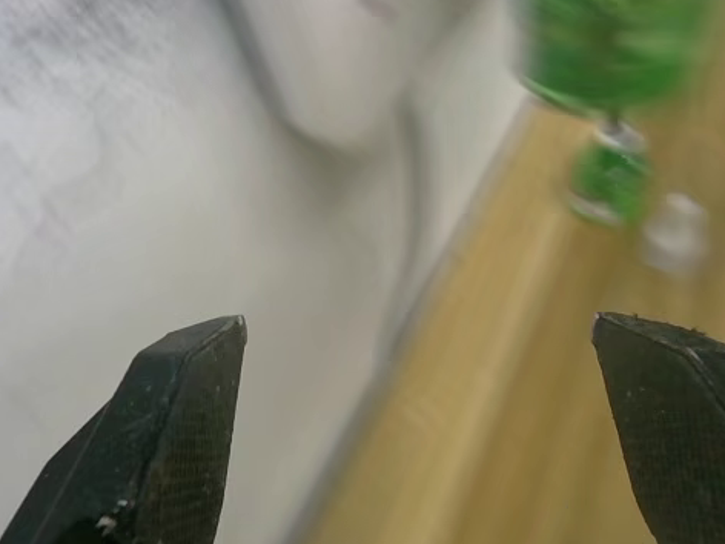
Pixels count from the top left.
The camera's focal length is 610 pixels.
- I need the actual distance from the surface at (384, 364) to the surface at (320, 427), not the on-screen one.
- around 2.5 inches
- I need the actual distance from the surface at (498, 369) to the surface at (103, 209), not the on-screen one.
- around 9.0 inches
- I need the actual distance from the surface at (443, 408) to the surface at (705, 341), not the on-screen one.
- around 9.3 inches
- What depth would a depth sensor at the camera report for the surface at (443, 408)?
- around 12.1 inches
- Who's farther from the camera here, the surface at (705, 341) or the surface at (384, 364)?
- the surface at (384, 364)
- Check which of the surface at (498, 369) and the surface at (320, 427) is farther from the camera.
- the surface at (498, 369)
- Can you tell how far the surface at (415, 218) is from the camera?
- around 12.1 inches
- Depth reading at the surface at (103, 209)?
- around 5.5 inches
